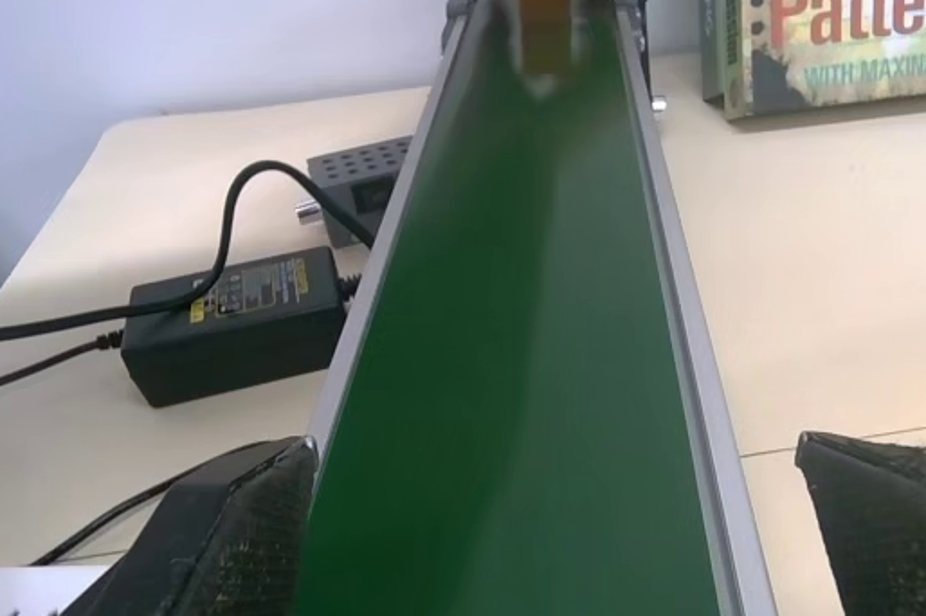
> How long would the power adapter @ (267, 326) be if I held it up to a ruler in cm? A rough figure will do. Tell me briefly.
I'd put the power adapter @ (267, 326) at 9 centimeters.
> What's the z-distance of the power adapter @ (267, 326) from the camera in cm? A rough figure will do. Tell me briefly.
That's 30 centimeters.
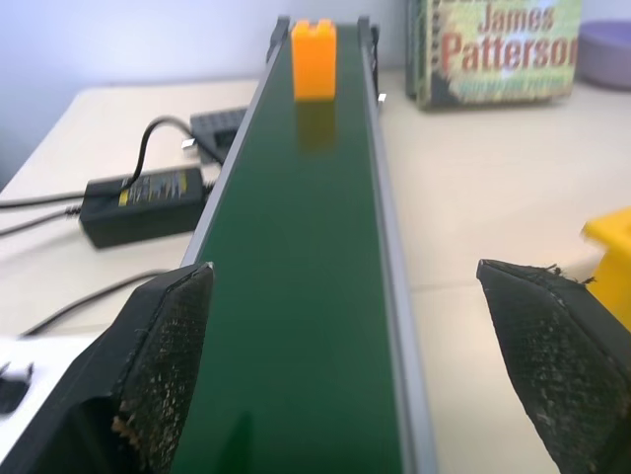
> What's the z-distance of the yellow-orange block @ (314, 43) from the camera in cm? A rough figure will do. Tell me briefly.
That's 29 centimeters.
